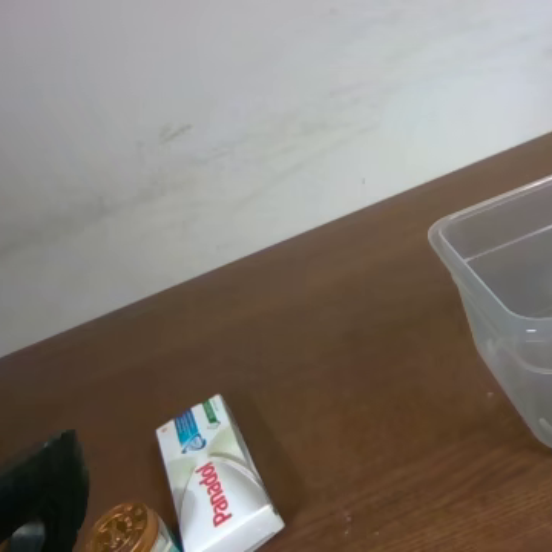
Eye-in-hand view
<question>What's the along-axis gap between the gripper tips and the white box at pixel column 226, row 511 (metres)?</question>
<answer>0.117</answer>
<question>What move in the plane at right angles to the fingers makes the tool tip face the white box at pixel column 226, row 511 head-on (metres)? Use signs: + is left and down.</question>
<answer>[0.057, 0.163]</answer>
